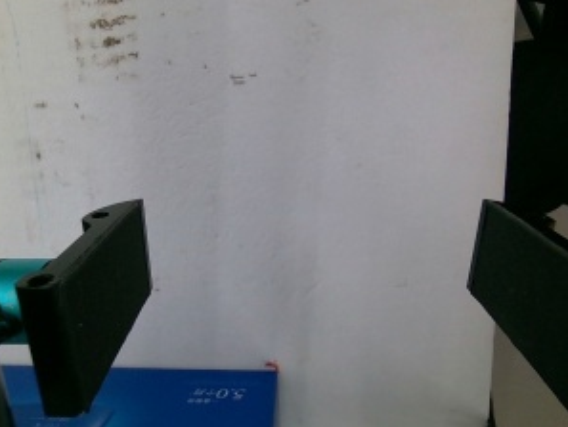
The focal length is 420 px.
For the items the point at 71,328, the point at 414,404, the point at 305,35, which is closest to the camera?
the point at 71,328

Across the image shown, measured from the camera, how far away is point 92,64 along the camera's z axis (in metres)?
0.254

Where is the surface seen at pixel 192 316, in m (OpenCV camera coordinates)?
(-0.062, 0.070, 0.279)

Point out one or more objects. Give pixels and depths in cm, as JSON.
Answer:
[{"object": "open-topped blue box", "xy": [184, 406], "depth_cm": 24.3}]

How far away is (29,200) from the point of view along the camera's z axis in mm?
268

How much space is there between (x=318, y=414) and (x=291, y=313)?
77mm

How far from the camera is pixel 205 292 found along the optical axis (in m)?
0.276

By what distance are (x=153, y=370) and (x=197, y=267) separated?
8.0cm

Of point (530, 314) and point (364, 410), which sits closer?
point (530, 314)

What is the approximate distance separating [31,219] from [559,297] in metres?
0.292

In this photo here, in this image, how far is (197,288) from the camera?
276 mm

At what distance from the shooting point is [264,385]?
0.869ft

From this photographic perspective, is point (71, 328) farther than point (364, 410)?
No

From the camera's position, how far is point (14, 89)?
0.257m

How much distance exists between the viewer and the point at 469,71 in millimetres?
251

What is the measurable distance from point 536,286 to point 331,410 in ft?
0.785

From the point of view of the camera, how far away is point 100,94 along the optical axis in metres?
0.257

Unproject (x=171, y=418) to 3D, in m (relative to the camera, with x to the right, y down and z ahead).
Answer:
(-0.064, 0.117, 0.233)
